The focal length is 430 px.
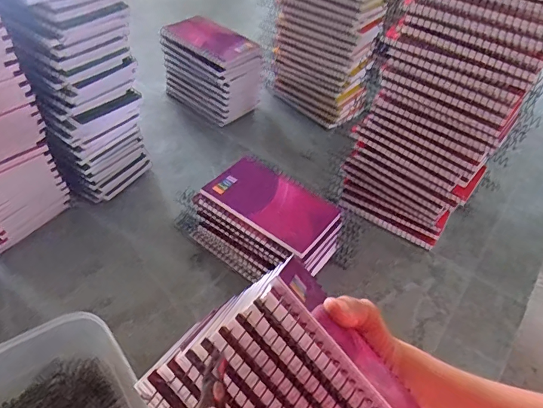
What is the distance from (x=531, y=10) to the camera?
0.372 m

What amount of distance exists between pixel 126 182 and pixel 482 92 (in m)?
0.424

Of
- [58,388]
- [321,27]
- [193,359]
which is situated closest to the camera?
[193,359]

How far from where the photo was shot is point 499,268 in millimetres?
533

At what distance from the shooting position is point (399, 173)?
0.511 meters

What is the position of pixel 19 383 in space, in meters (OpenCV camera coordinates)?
(-0.213, 0.151, 0.364)

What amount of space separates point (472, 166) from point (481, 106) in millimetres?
64

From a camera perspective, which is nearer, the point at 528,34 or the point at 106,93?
the point at 528,34

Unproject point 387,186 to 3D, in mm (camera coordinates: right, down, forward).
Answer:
(143, -22, 530)

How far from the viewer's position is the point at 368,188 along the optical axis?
0.549 metres

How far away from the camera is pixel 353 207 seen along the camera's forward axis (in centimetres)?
56.7

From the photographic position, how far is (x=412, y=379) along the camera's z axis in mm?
320

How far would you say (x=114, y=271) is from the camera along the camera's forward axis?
46.3 cm

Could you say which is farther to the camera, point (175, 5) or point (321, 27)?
point (175, 5)

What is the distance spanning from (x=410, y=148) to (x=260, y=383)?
13.49 inches

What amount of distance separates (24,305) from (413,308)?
1.328 ft

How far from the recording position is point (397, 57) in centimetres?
43.6

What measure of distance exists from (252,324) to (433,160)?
334mm

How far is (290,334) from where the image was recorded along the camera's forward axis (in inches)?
8.63

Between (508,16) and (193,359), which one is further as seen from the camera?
(508,16)

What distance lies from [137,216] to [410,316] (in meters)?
0.336

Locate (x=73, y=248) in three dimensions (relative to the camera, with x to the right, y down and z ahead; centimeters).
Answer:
(-22.2, 5.0, 48.2)

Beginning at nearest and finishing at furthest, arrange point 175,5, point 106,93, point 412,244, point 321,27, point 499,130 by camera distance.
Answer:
point 499,130, point 106,93, point 412,244, point 321,27, point 175,5
